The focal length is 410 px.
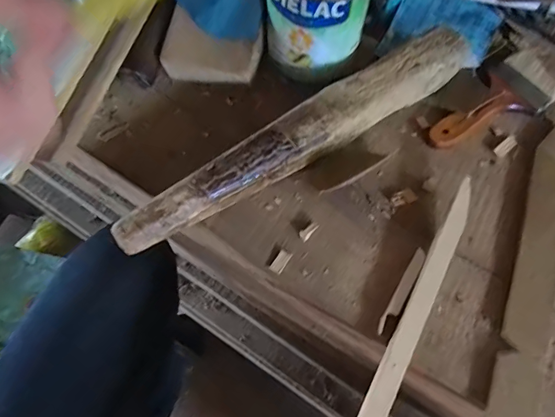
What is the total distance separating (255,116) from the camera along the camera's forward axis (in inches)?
17.09

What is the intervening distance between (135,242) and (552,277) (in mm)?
354

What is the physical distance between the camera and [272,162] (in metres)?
0.353

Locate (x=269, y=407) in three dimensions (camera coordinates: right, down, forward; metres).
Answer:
(-0.017, 0.419, 0.860)

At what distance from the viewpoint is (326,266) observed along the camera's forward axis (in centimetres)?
35.4

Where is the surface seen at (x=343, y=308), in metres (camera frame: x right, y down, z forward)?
(0.056, 0.084, 0.340)

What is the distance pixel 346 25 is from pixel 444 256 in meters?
0.228

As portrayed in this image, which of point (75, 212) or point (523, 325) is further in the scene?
point (75, 212)

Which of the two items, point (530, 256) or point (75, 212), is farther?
point (75, 212)

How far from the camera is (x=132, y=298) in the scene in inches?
16.64

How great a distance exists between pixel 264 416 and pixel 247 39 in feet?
2.470

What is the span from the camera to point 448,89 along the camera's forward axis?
1.413 ft

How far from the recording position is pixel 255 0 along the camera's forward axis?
39.9 cm

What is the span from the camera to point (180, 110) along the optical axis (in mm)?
426

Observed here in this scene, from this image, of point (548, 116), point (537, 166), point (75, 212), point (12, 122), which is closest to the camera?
point (12, 122)

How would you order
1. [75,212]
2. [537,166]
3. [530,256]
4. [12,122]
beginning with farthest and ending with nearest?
1. [75,212]
2. [537,166]
3. [530,256]
4. [12,122]

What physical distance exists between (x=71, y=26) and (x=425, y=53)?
1.017 feet

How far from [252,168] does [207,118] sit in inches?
4.49

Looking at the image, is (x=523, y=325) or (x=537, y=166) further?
(x=537, y=166)

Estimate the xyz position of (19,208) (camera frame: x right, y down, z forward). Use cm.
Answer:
(-64.9, 0.1, 106.7)

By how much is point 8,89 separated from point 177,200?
141 millimetres

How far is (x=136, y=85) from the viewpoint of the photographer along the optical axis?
42.3cm

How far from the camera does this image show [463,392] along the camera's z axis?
30.9 cm
